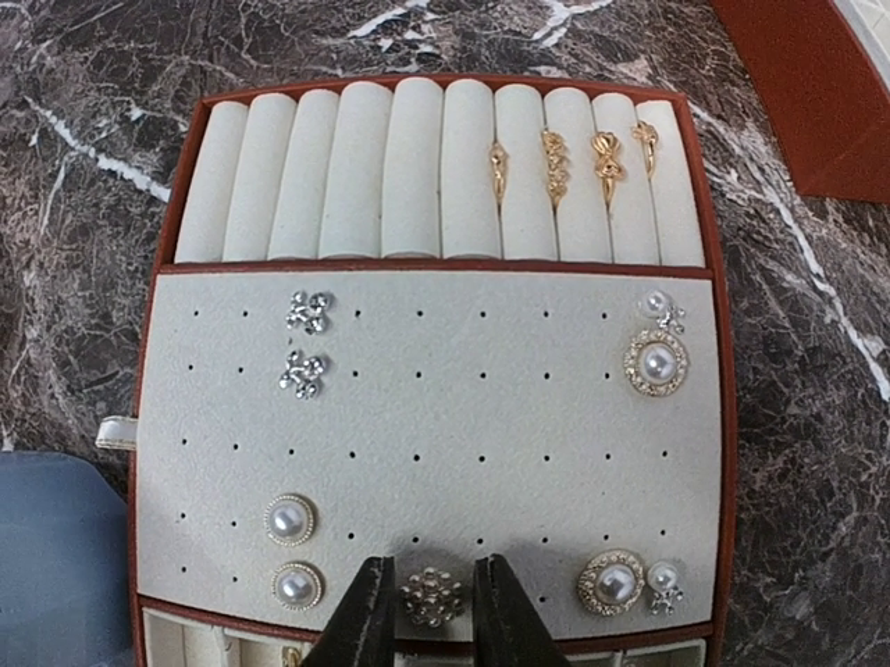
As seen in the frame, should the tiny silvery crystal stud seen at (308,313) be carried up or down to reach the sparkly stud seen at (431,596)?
down
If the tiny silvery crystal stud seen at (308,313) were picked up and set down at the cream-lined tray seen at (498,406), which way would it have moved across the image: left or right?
right
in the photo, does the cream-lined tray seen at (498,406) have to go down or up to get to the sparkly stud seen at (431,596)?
down
